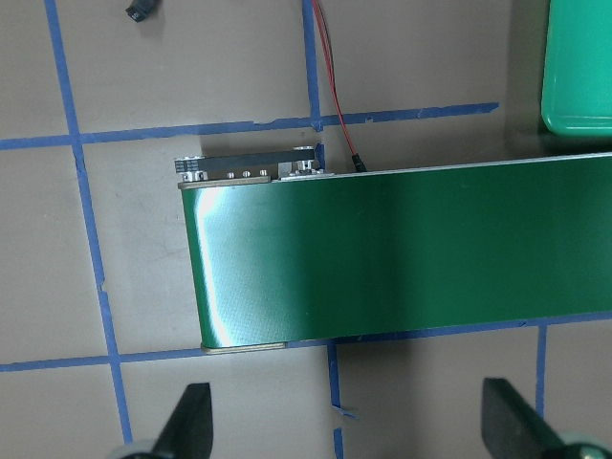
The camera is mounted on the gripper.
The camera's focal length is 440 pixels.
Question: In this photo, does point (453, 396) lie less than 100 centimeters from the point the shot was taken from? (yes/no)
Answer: yes

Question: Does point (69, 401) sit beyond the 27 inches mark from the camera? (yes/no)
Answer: no

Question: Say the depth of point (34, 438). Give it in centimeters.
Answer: Looks like 50.3 centimeters.

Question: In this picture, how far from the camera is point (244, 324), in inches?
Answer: Around 16.0 inches.

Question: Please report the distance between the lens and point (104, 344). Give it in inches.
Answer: I'd say 19.0 inches.

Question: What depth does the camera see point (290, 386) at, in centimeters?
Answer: 50.2 centimeters.

